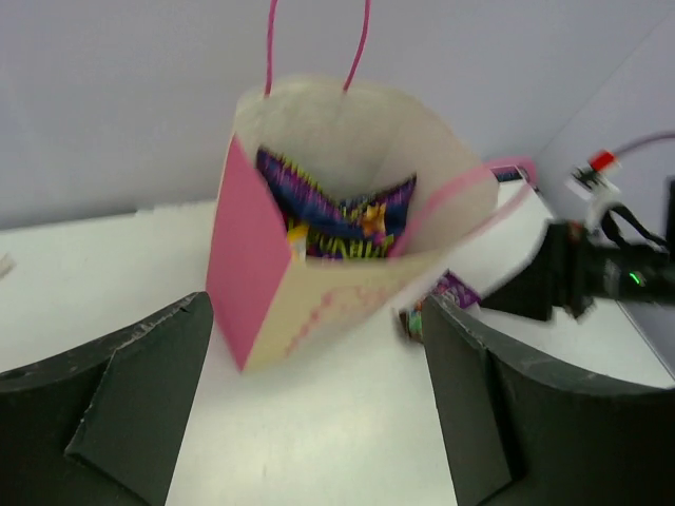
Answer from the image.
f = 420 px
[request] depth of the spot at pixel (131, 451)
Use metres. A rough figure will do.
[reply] About 0.09 metres
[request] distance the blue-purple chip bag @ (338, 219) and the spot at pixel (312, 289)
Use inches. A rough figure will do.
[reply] About 5 inches
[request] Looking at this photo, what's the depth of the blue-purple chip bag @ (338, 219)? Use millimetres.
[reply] About 412 millimetres
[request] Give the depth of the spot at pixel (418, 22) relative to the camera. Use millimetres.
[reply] About 461 millimetres
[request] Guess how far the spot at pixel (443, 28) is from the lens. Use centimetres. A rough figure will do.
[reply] About 48 centimetres
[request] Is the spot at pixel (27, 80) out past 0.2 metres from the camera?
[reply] Yes
